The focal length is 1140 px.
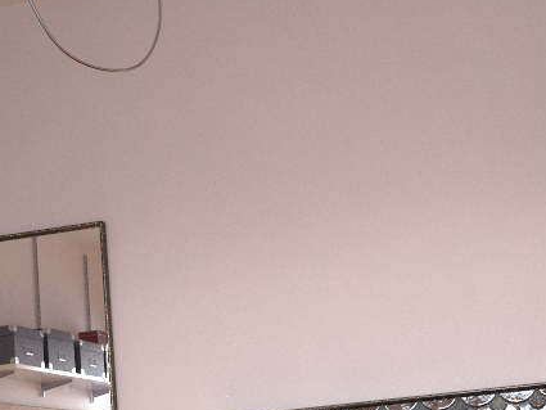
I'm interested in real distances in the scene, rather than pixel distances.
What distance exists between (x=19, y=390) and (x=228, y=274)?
2.97ft

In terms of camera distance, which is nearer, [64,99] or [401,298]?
[401,298]

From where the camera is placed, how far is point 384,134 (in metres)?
4.06

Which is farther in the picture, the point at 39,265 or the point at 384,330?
the point at 39,265

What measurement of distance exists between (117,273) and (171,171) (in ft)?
1.39

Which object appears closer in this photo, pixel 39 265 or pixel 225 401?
pixel 225 401

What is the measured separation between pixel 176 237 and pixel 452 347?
1.11m

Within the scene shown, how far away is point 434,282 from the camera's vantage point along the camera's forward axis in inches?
153

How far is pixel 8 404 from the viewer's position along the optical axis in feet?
14.1

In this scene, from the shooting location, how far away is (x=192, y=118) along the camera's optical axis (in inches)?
170

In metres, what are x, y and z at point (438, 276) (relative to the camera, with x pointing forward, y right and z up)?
(3.89, 0.57, -0.24)

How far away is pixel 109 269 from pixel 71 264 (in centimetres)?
15

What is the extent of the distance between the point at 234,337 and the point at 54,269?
2.48 feet

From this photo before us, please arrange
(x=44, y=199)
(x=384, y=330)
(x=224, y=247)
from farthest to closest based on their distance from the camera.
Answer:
(x=44, y=199) > (x=224, y=247) > (x=384, y=330)

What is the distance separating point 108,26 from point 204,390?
143 cm

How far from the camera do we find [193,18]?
440 centimetres

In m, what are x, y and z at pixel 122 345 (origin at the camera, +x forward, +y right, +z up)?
(4.23, -0.55, -0.51)

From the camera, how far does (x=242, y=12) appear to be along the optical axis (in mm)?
4341

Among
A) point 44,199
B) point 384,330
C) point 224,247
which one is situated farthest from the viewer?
point 44,199

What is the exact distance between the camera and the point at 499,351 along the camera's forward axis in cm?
377

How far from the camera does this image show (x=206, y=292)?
4.16m

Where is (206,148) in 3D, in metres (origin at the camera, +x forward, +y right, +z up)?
(4.28, -0.24, 0.20)

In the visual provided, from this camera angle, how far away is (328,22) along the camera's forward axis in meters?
4.22
